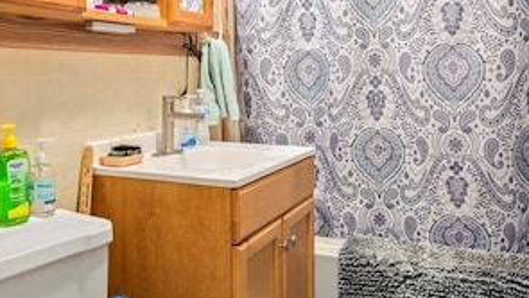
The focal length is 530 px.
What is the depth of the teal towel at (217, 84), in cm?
211.1
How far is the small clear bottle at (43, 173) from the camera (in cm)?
133.0
